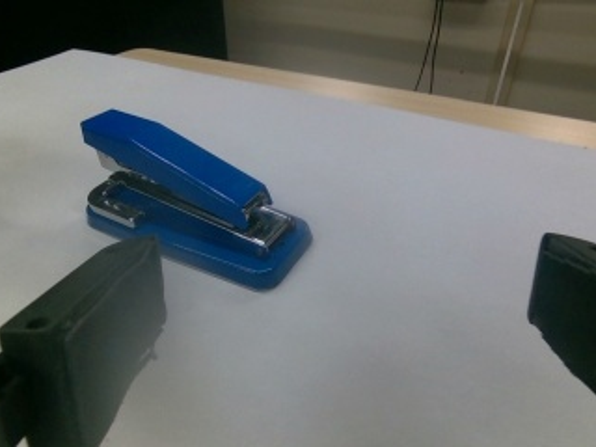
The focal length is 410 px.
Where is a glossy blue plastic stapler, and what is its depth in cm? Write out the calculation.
Position in the image: (177, 196)
Edges: (168, 254), (208, 152)
Apparent size = sqrt((208 - 168)^2 + (254 - 152)^2) = 110 px
Physical size ≈ 5.8 cm
Depth = focal length * physical size / apparent size = 410 * 5.8 / 110 = 21.6 cm
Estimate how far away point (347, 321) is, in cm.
18.1
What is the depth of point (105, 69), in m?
0.46
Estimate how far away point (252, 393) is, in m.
0.16
